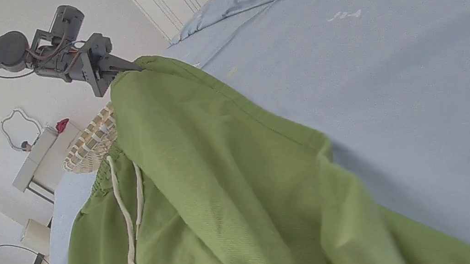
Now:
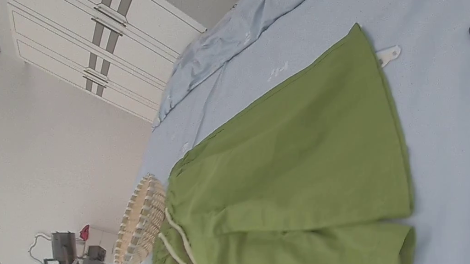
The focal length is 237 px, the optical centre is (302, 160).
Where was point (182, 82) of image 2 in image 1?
[221, 6]
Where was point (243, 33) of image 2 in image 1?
out of view
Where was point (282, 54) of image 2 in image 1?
[356, 2]
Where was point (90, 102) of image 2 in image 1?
out of view
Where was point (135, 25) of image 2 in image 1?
out of view
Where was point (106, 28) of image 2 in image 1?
out of view
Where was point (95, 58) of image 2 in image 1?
out of view
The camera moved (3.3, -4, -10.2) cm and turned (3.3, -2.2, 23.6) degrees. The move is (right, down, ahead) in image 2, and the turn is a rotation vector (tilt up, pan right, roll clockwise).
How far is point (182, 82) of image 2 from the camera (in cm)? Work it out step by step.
In image 1: (221, 6)
Lens distortion: too large to triangulate
Depth: about 90.6 cm
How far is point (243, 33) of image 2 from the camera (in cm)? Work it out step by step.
In image 1: out of view, so can't triangulate
Depth: about 62.6 cm
